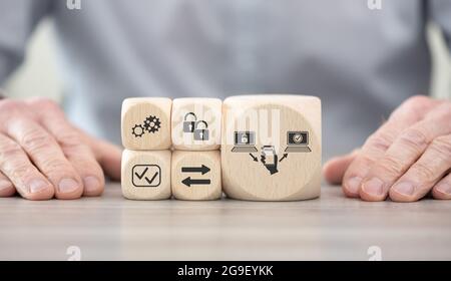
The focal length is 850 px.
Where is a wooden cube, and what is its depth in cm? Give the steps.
Pixel: (272, 148)
Endpoints: (272, 94), (272, 200)
Size in pixels = 200 − 94 = 106 px
Actual size ≈ 6.2 cm
Depth = focal length × actual size ÷ size in pixels = 850 × 6.2 ÷ 106 = 49.7 cm
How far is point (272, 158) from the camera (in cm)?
49.9
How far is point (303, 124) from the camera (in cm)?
50.3
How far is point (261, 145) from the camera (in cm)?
50.0
